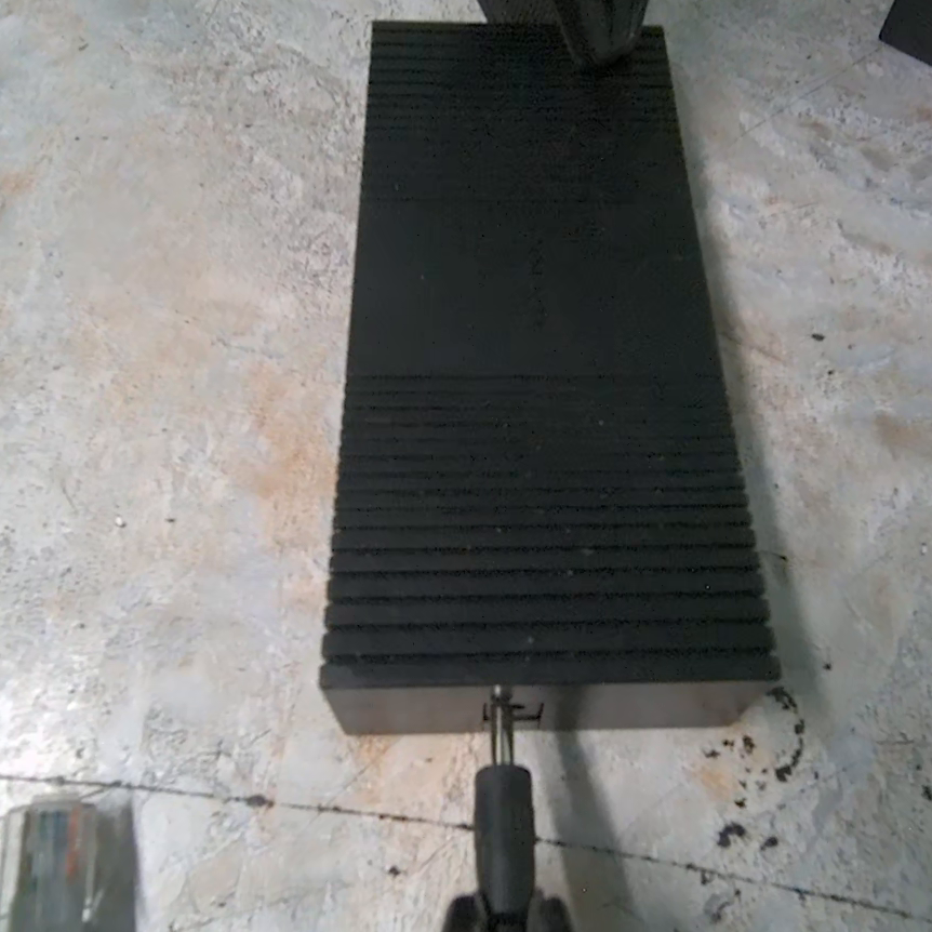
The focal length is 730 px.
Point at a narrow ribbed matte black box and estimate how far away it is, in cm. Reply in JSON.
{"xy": [544, 545], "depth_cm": 11.1}
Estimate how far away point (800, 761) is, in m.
0.125
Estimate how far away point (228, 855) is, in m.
0.116
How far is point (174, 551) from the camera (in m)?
0.138
